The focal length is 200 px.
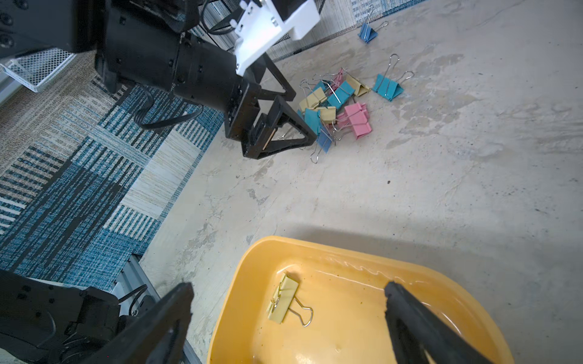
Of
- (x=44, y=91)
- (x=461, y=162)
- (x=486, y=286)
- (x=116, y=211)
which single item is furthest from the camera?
(x=116, y=211)

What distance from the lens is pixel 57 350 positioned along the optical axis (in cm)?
25.2

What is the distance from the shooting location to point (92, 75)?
518mm

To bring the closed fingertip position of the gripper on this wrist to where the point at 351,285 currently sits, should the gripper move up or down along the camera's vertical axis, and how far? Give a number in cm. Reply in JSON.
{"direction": "down", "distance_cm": 6.3}

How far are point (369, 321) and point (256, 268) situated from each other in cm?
14.3

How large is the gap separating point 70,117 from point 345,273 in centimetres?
69.7

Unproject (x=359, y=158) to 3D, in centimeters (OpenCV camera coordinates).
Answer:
(11.1, -3.2, 32.0)

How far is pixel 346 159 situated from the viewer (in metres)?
0.334

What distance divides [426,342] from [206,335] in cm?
35.5

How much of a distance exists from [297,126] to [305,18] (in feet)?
0.321

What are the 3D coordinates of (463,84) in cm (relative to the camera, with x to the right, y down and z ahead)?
(24.2, -12.3, 28.1)

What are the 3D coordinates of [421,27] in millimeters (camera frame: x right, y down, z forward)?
(251, -267, 384)

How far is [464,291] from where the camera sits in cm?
13.8

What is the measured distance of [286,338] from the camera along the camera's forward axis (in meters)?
0.247

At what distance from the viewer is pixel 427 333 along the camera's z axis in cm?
6.8

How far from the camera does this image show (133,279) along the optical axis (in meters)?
0.538

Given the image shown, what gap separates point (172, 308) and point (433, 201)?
0.262 metres

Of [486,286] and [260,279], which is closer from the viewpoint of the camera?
[486,286]

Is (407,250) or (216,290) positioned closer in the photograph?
(407,250)

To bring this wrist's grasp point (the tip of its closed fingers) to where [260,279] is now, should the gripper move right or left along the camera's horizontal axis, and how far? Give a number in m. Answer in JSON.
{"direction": "left", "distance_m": 0.037}

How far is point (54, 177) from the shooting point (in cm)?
49.1

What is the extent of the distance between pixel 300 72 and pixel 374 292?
537 millimetres

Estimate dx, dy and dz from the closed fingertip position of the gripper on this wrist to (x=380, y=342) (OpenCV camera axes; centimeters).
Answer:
(8.9, 9.6, 10.3)

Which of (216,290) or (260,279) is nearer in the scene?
(260,279)

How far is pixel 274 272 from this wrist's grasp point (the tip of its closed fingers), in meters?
0.210

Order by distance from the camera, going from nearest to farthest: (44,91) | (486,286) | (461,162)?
(486,286) → (461,162) → (44,91)

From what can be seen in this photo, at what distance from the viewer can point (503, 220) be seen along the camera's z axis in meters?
0.193
